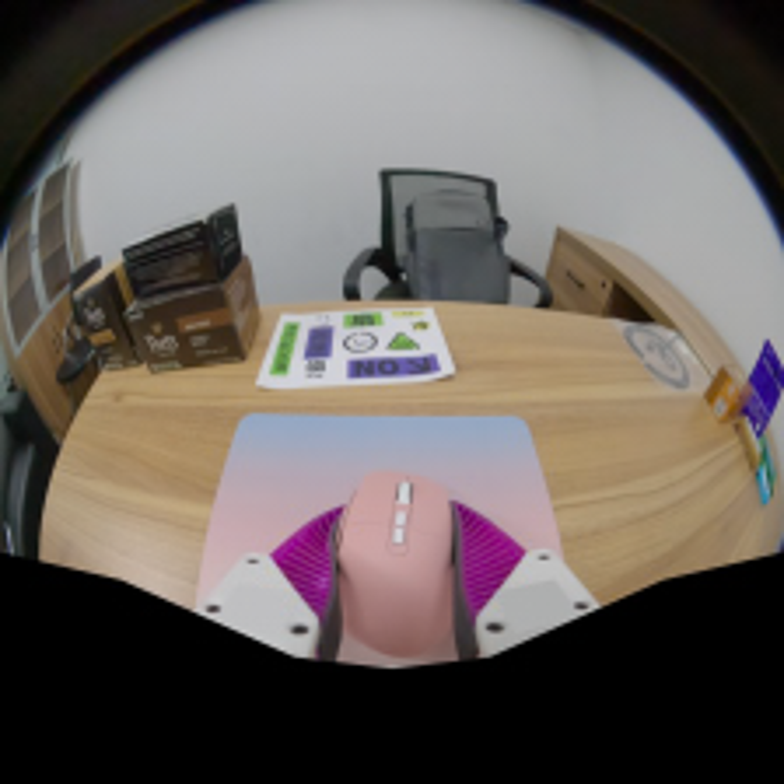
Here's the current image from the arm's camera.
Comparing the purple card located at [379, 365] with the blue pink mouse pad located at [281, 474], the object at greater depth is the purple card.
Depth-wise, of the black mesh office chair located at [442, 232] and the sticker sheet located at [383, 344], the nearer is the sticker sheet.
